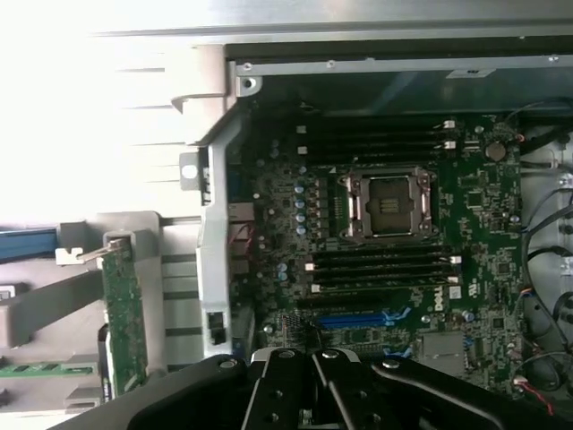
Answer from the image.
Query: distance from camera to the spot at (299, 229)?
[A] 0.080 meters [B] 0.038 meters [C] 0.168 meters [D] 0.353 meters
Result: D
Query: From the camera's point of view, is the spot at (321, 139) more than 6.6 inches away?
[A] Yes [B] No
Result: A
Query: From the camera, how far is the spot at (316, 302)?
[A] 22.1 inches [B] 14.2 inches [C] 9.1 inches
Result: B
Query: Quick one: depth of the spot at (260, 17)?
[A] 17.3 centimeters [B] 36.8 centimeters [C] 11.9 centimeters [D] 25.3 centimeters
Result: B
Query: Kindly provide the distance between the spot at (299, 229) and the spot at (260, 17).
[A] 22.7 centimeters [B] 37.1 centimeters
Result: A
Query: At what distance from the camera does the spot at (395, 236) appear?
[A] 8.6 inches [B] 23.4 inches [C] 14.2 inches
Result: C
